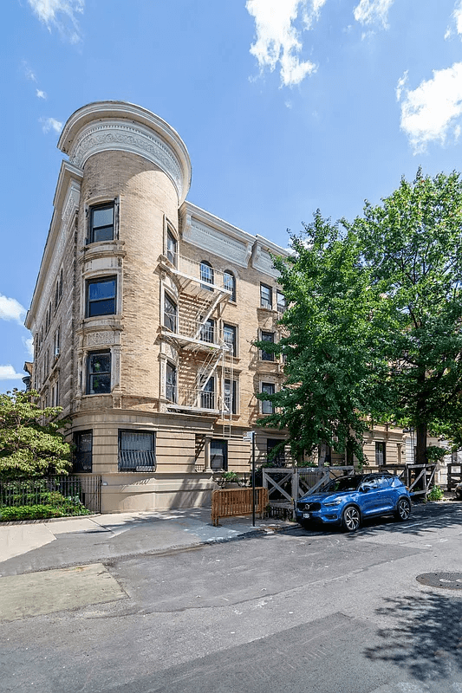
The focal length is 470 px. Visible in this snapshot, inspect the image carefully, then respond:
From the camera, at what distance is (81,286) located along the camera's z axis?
20.7m

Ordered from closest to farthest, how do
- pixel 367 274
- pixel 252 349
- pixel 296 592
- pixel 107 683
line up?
pixel 107 683 < pixel 296 592 < pixel 367 274 < pixel 252 349

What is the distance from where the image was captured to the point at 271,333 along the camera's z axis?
28.8 metres

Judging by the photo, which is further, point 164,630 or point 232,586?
point 232,586

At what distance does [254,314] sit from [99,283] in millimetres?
10305

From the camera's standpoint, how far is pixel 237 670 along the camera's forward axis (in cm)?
481

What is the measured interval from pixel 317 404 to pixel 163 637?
465 inches

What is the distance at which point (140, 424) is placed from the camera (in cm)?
1917

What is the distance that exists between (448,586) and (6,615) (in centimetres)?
693

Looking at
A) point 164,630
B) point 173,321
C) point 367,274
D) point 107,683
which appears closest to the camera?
point 107,683

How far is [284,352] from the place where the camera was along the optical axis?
60.6ft

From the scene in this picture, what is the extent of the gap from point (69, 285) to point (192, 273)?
625cm

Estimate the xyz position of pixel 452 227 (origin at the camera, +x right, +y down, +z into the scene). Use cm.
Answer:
(1071, -578, 2269)

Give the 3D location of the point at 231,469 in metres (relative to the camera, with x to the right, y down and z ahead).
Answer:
(0.00, 6.63, 25.14)

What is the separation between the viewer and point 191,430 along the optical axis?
21.5 metres

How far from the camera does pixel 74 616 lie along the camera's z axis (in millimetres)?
6793

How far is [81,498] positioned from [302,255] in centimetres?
1309

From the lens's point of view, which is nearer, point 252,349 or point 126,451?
point 126,451

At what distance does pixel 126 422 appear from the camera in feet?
62.0

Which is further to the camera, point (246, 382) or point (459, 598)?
point (246, 382)

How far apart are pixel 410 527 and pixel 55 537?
10.4 meters

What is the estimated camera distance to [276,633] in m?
5.80

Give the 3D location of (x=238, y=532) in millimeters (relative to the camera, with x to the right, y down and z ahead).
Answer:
(224, 5337, 13438)
